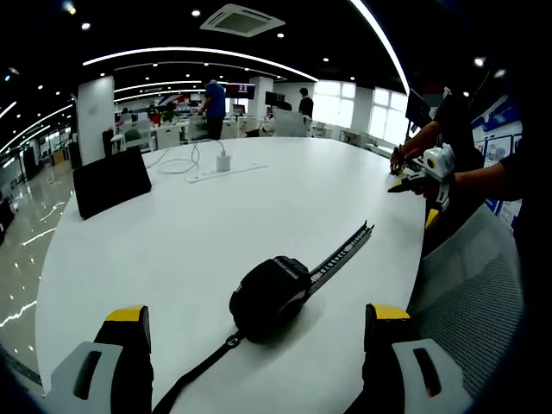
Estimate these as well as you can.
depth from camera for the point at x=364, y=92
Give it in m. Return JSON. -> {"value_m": 3.99}
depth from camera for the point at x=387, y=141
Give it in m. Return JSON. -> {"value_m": 4.15}
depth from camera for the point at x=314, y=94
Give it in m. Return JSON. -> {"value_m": 5.32}
